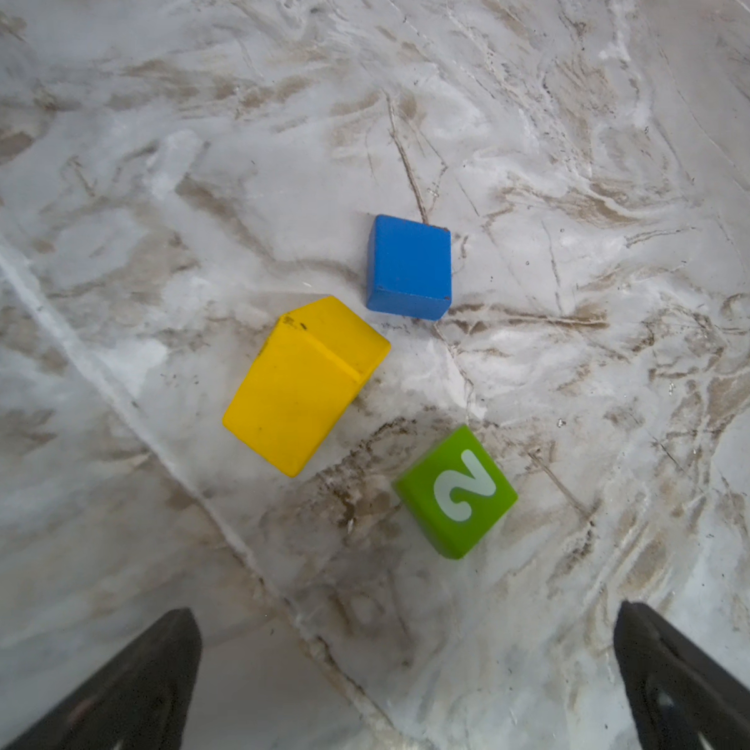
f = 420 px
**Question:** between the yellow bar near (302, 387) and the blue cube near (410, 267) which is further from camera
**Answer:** It would be the blue cube.

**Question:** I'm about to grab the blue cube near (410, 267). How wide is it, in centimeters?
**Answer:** It's about 3.1 centimeters across.

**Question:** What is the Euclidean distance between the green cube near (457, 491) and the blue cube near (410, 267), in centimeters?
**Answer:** Somewhere around 7.6 centimeters.

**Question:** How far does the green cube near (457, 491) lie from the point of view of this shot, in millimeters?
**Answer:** The camera is 137 millimeters from the green cube near (457, 491).

